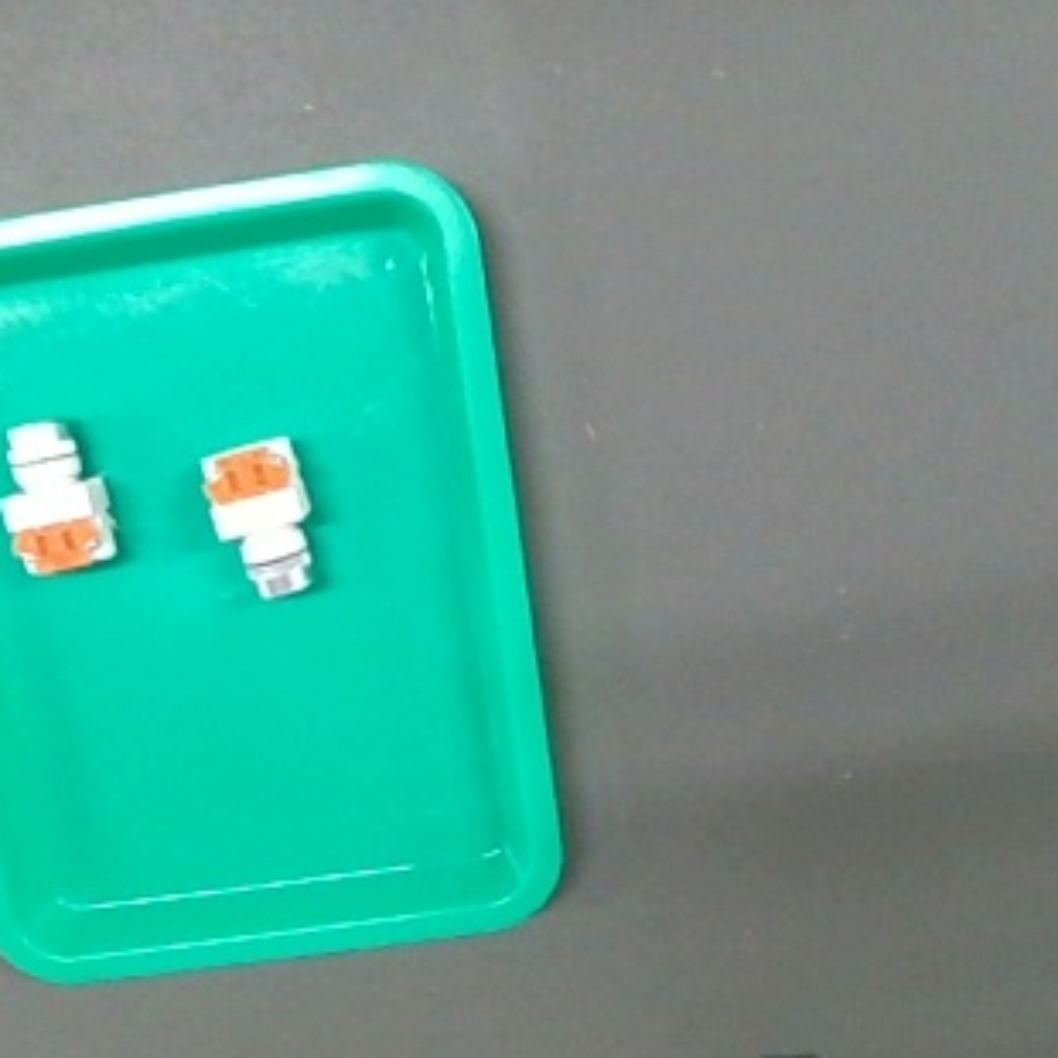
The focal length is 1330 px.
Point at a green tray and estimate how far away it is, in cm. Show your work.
Position in the image: (203, 773)
Opposite edges: (146, 200), (259, 956)
Apparent size = √((259 - 146)² + (956 - 200)²) = 764 px
Real size ≈ 32.9 cm
Distance from the camera = focal length × real size / apparent size = 1330 × 32.9 / 764 = 57.3 cm
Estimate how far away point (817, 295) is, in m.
0.555
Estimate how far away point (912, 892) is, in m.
0.618
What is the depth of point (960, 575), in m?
0.582
